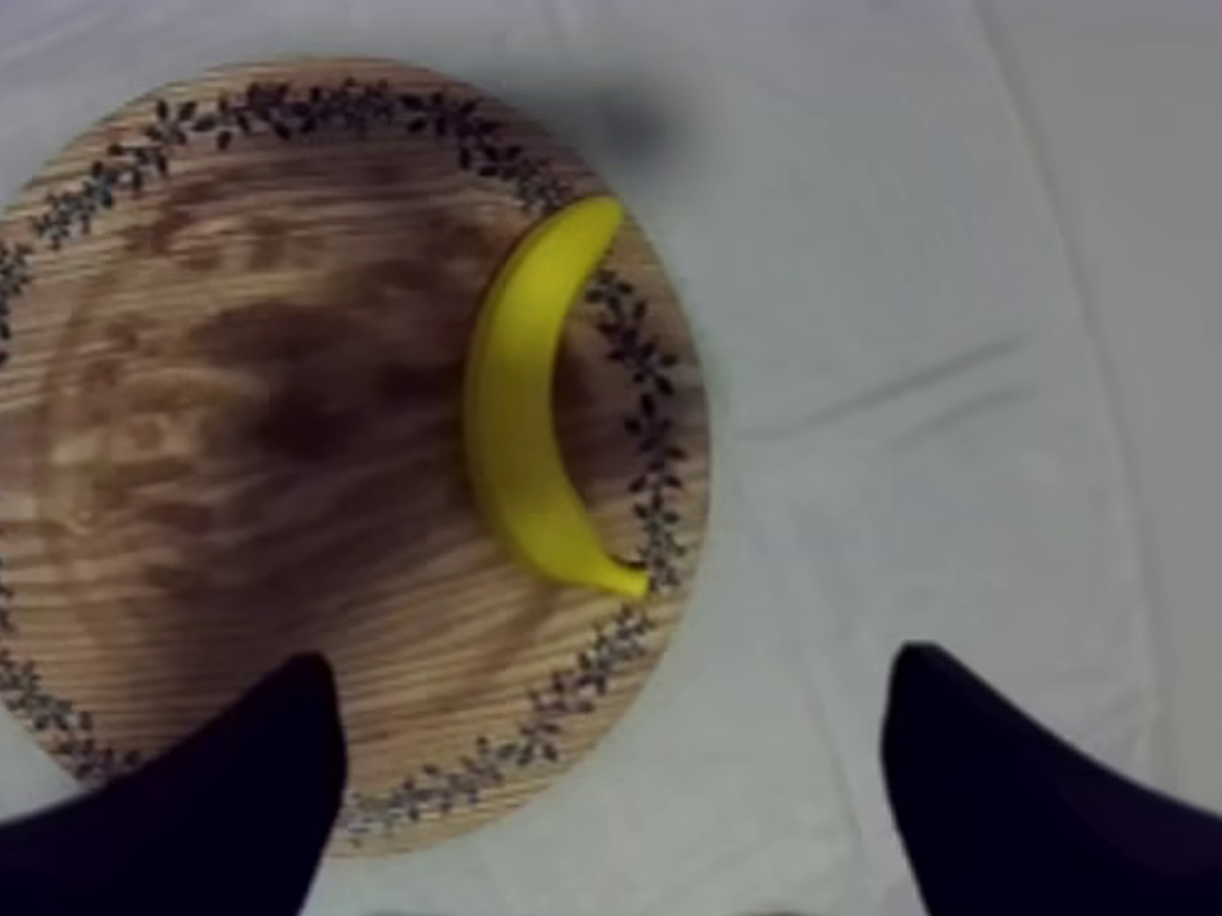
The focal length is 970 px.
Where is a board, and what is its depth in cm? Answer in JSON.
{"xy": [216, 420], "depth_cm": 32.7}
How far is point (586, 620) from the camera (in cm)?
36.4
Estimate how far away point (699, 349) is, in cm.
38.1
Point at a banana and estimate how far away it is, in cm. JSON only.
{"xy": [532, 408], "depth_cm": 32.9}
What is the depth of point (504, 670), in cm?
35.8
